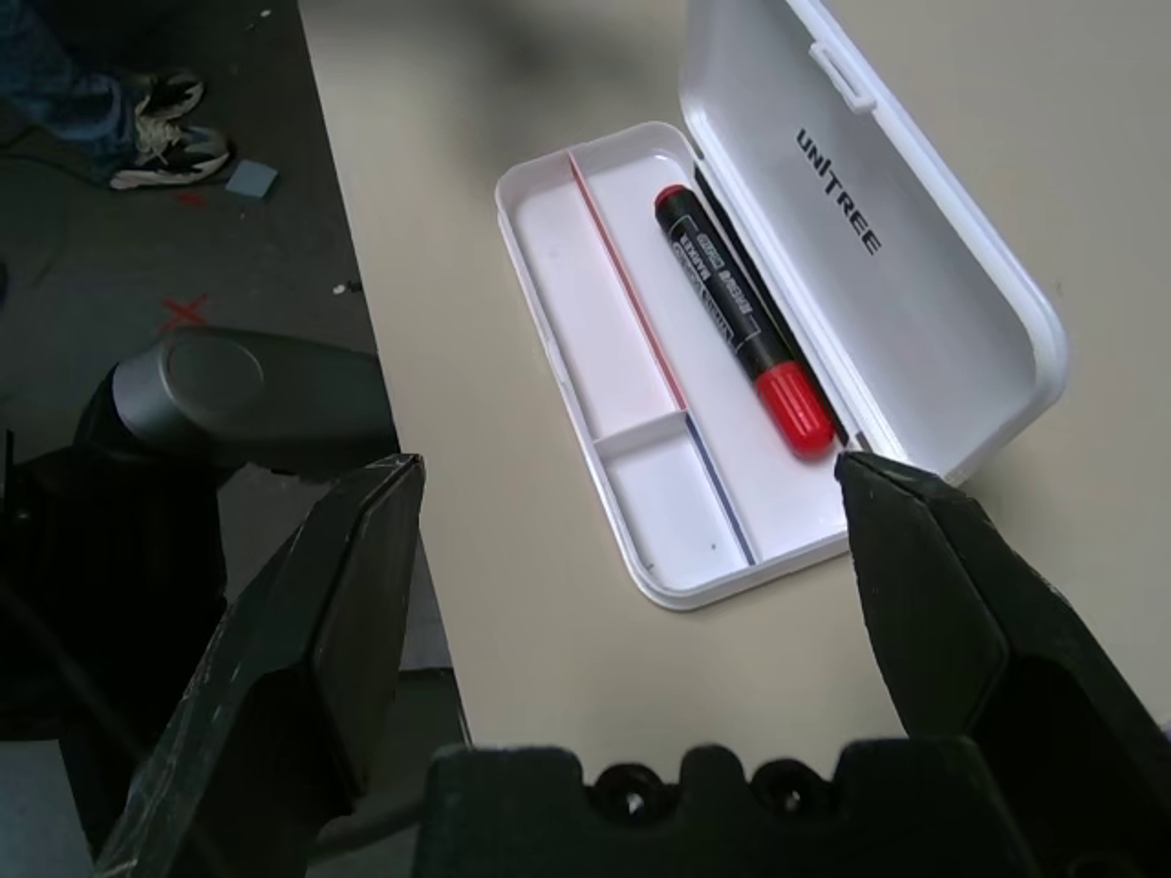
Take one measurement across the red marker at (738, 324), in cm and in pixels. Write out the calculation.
Actual size ≈ 1.7 cm
Opposite edges: (723, 334), (763, 309)
Size in the image = √((763 - 723)² + (334 - 309)²) = 47 px
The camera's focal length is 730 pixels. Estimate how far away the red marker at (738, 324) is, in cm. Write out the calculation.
Distance = focal length · actual size / size in the image = 730 · 1.7 / 47 = 26.4 cm
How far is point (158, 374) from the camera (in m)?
0.42
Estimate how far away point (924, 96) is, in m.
0.31
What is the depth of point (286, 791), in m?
0.08
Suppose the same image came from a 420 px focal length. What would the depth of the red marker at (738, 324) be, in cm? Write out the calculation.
Distance = focal length · actual size / size in the image = 420 · 1.7 / 47 = 15.2 cm
